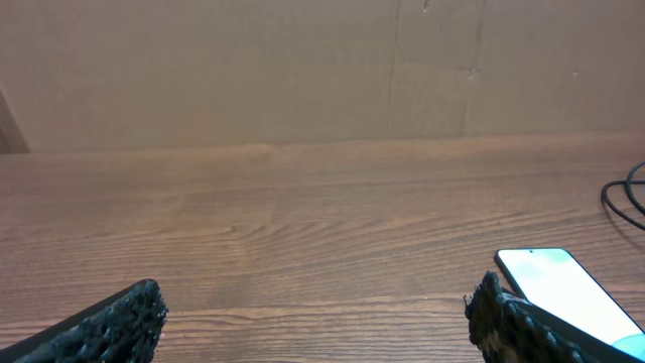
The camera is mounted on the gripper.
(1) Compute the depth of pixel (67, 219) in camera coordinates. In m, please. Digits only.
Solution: 0.419
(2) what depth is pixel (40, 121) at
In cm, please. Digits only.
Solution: 58.3
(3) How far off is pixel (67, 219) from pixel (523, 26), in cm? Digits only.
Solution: 75.5
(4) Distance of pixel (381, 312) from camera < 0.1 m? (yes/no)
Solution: no
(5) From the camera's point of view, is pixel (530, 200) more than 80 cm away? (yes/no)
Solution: no
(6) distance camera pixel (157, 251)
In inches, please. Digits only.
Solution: 14.3
